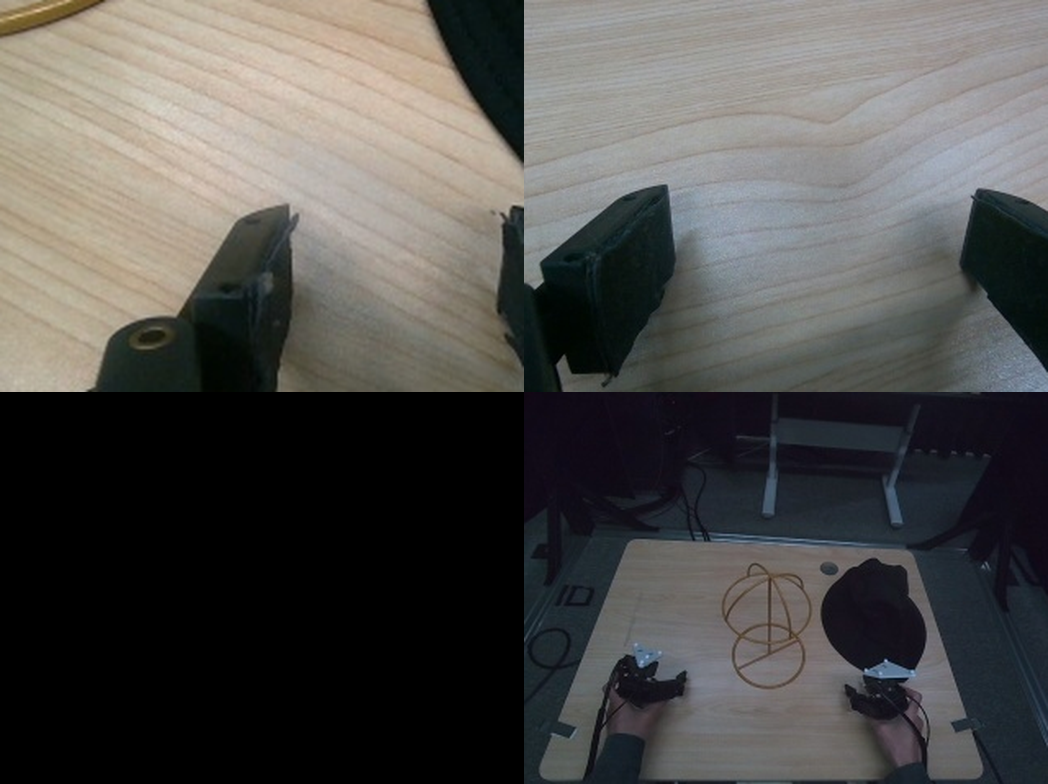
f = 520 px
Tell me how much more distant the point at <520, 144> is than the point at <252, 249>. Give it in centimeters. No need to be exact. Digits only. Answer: 4
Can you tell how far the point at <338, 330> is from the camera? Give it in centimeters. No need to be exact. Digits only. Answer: 11
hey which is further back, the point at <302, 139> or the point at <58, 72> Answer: point at <58, 72>
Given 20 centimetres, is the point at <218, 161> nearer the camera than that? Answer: yes
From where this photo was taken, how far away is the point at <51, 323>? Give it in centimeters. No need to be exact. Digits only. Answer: 12
